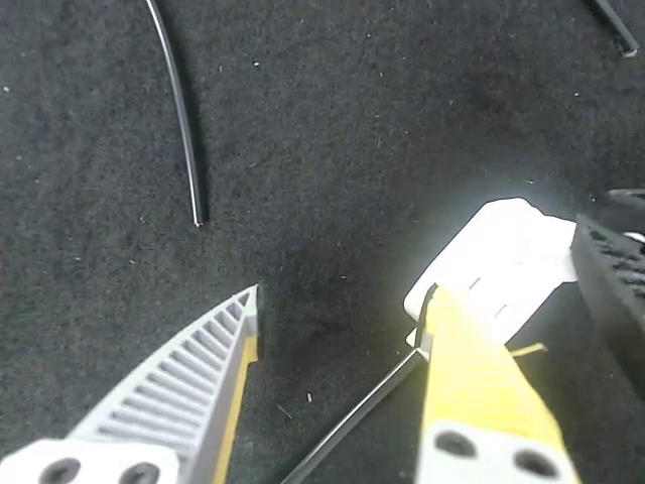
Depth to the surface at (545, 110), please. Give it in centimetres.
It's roughly 16.0 cm from the lens.
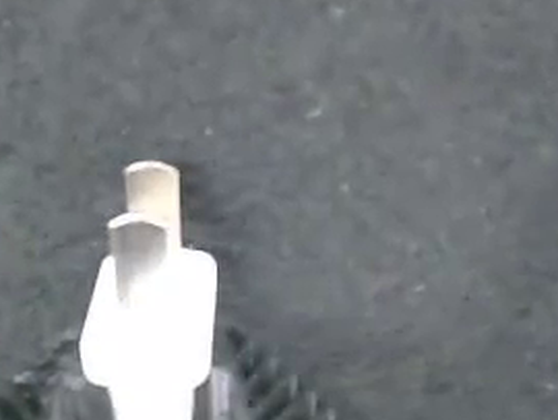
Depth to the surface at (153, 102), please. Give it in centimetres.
It's roughly 11.5 cm from the lens.
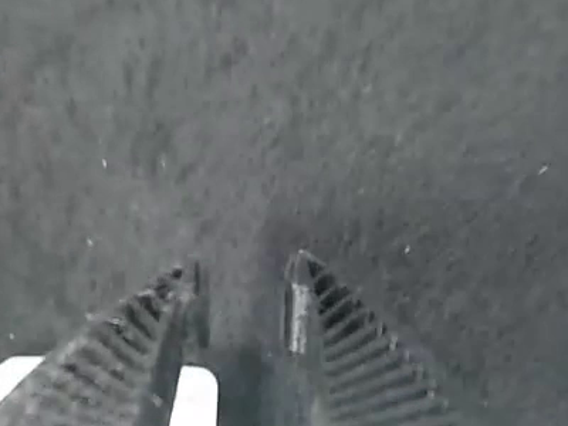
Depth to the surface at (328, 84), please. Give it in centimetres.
It's roughly 13.5 cm from the lens.
